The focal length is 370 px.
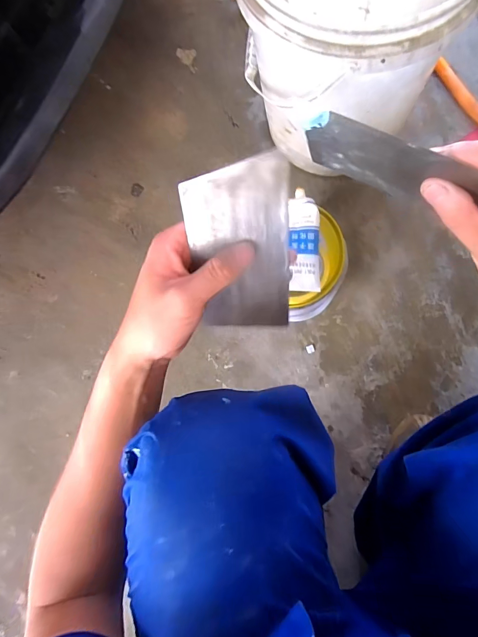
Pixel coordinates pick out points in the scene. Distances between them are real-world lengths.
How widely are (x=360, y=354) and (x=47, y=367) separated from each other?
1.861 feet

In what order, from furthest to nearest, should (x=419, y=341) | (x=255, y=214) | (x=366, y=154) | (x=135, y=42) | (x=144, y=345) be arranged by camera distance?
(x=135, y=42) > (x=419, y=341) > (x=144, y=345) > (x=255, y=214) > (x=366, y=154)

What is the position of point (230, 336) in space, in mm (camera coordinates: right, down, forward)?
(-11, 28, 661)

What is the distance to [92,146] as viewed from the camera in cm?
74.5

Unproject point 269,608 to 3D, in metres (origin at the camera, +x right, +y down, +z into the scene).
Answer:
(0.020, 0.174, 0.241)

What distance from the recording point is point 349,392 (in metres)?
0.625

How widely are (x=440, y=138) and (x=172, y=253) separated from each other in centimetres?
64.9

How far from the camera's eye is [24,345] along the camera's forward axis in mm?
717

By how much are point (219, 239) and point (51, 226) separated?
584 mm

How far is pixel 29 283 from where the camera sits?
0.729 metres

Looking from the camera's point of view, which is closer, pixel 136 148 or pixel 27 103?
pixel 27 103

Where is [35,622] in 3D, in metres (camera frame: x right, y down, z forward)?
(-0.152, 0.228, 0.321)

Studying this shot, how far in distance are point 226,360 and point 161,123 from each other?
0.503 meters

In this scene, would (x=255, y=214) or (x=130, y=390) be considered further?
(x=130, y=390)

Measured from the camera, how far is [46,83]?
39.4cm

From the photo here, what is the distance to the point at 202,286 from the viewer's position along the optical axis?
257 millimetres

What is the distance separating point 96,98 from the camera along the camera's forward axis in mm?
727

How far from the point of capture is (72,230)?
0.727 metres

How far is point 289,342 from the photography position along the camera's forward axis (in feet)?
2.118

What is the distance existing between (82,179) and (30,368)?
0.377 m

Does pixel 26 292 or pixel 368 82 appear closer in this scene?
pixel 368 82

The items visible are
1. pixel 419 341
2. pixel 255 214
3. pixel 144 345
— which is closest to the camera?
pixel 255 214

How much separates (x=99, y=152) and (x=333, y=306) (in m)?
0.565
